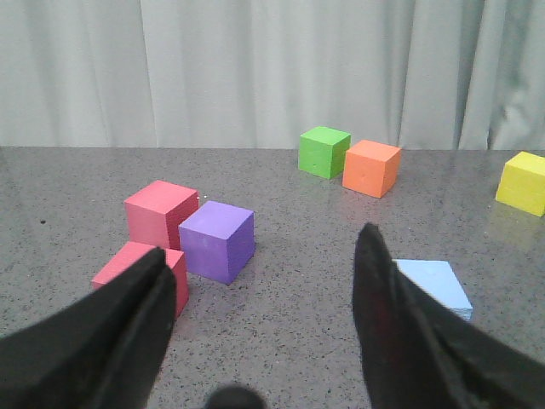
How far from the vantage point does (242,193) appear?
2.061ft

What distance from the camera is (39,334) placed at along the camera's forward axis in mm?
70

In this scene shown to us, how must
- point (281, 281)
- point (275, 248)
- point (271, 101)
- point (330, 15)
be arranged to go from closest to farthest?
point (281, 281)
point (275, 248)
point (330, 15)
point (271, 101)

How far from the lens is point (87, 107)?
0.756 m

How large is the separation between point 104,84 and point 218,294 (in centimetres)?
47.5

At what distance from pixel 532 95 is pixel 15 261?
2.669 feet

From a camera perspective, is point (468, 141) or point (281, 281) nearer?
point (281, 281)

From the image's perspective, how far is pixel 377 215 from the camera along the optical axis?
575 millimetres

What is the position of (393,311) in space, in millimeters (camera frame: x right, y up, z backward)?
(26, -27, -90)

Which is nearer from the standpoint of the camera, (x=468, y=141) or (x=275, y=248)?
(x=275, y=248)

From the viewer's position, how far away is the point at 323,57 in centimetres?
70.7

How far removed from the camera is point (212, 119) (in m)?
0.757

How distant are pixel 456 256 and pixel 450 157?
0.296 metres

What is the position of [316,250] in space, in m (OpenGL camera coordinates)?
(0.052, -0.078, -0.507)

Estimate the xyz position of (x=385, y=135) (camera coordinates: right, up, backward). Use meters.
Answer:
(0.204, 0.092, -0.763)

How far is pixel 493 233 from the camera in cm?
53.7

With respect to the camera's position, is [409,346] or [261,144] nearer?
[409,346]

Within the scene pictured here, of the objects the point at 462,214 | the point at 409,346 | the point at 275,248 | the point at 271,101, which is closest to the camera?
the point at 409,346

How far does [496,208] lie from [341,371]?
366 mm

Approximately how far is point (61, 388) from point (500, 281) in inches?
19.21

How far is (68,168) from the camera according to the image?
704 millimetres

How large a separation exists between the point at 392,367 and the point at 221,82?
68.4 centimetres

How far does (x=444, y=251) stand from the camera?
0.504 metres
